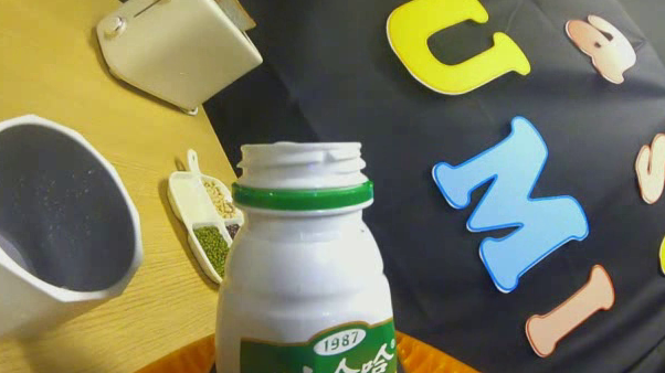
**Question:** Compute the depth of the white plastic bottle seen at x=306, y=334 in camera coordinates.
[a] 82 millimetres
[b] 203 millimetres
[c] 129 millimetres
[d] 318 millimetres
**Answer:** a

**Question:** Compute the depth of the spot at x=547, y=283 in camera coordinates.
[a] 1023 millimetres
[b] 731 millimetres
**Answer:** b

**Question:** Compute the depth of the cream toaster seen at x=177, y=44 in camera coordinates.
[a] 93 millimetres
[b] 265 millimetres
[c] 157 millimetres
[d] 449 millimetres
**Answer:** d

**Question:** Compute the depth of the spot at x=48, y=46 in camera coordinates.
[a] 336 millimetres
[b] 526 millimetres
**Answer:** a

**Question:** Compute the depth of the small white divided dish seen at x=203, y=215 in camera coordinates.
[a] 454 millimetres
[b] 685 millimetres
**Answer:** a

**Question:** Compute the depth of the spot at x=382, y=8 in camera coordinates.
[a] 222 millimetres
[b] 439 millimetres
[c] 865 millimetres
[d] 113 millimetres
**Answer:** c

